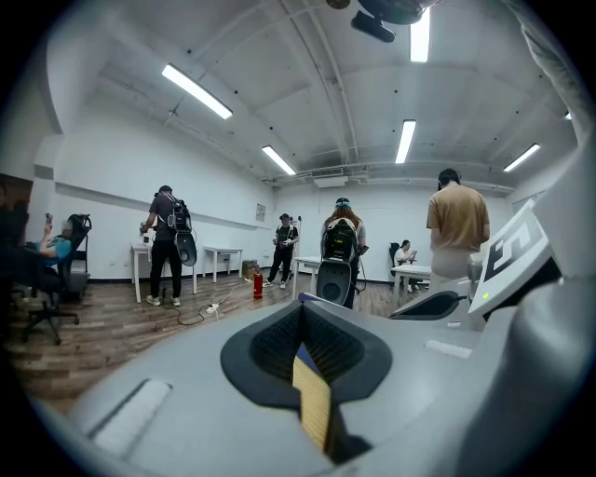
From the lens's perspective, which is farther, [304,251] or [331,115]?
[304,251]

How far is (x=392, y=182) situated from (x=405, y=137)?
4.484m

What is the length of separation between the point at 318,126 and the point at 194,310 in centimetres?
990.0

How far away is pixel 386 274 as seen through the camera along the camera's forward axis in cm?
918.3

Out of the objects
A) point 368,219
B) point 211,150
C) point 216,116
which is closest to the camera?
point 216,116

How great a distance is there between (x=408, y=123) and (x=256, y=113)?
6.818 metres

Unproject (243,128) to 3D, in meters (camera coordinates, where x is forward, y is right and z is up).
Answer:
(6.281, -3.527, 5.865)

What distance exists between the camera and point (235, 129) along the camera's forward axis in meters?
6.285

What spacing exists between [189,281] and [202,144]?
7866 millimetres

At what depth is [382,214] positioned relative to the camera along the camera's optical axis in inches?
379.54

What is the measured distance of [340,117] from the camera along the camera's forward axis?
5938 mm

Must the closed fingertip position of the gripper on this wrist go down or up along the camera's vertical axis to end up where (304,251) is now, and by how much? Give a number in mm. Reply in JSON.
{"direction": "down", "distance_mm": 1345}

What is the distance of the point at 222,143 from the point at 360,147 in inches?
344.26

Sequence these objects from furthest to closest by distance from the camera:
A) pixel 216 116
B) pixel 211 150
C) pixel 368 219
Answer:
pixel 368 219 → pixel 211 150 → pixel 216 116

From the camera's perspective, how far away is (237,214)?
969.9 cm

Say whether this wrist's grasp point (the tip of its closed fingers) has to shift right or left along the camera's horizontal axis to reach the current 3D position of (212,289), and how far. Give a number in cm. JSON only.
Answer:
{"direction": "left", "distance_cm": 455.8}

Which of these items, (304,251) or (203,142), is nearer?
(203,142)

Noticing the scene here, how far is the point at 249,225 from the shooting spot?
10951mm

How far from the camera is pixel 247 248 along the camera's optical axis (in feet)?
35.629

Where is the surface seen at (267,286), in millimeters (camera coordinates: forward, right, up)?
(7425, -2218, -2893)

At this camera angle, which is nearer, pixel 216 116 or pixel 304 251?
pixel 216 116

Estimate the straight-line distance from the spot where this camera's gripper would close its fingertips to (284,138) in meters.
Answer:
9.452

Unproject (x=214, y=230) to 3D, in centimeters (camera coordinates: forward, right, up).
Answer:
(812.0, -598.1, 25.8)

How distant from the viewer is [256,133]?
6.846m

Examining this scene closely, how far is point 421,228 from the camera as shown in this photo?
27.759 ft

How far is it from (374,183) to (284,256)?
7999 mm

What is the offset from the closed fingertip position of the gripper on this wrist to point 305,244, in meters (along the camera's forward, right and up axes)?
(11.754, -0.150, -0.790)
